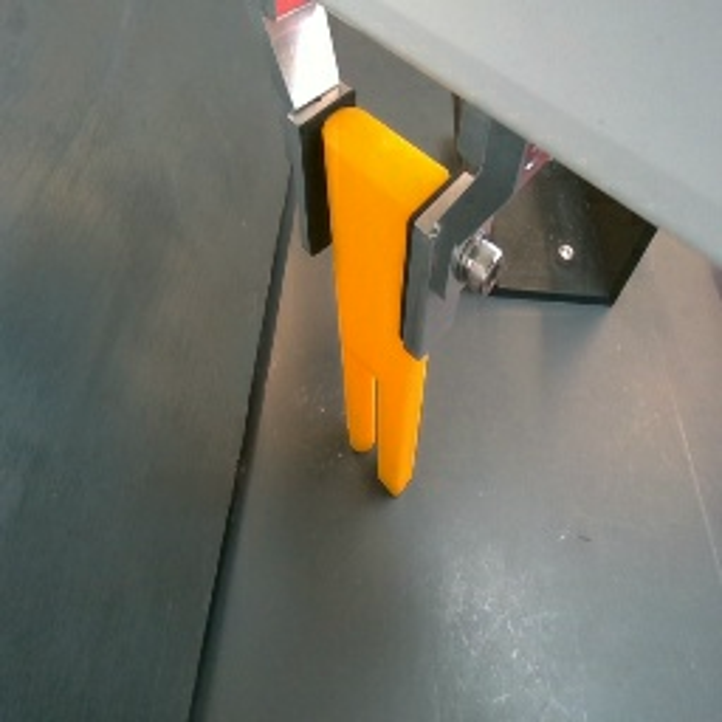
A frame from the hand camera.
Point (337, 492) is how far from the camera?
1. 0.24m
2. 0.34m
1.
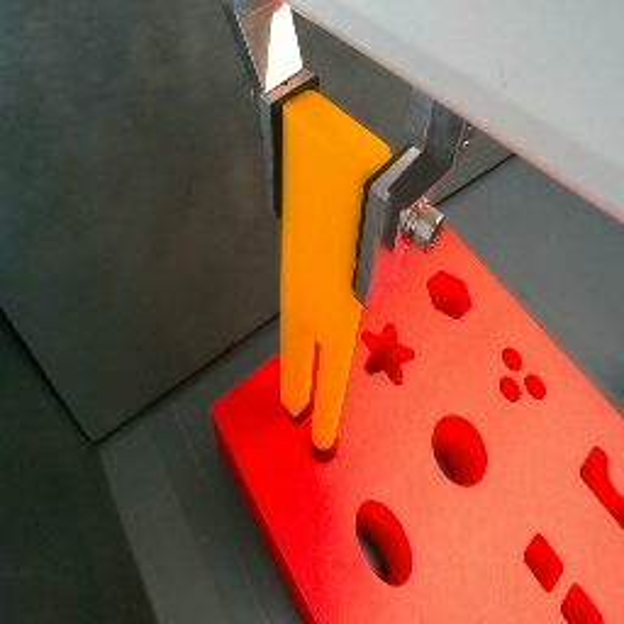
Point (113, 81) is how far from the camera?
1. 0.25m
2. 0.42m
1.
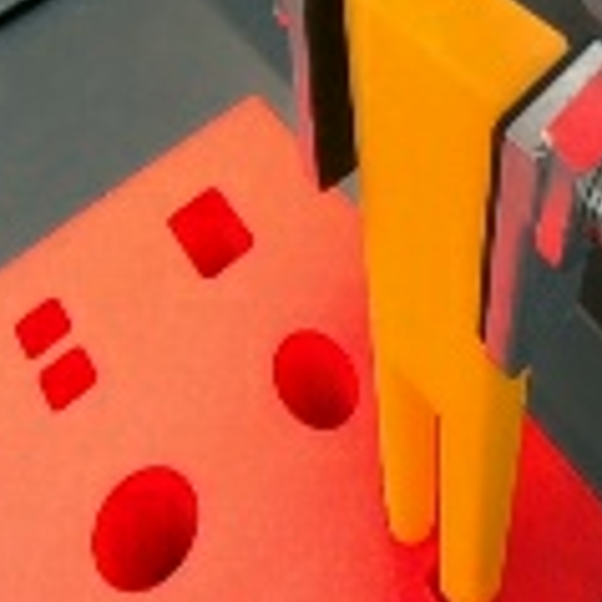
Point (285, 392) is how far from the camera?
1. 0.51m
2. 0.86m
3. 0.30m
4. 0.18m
3.
